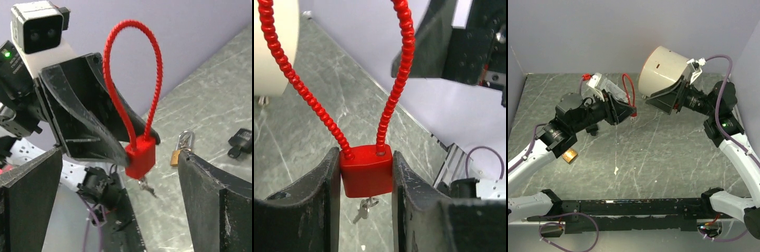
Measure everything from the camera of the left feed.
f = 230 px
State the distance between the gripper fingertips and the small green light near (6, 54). about 21.6 centimetres
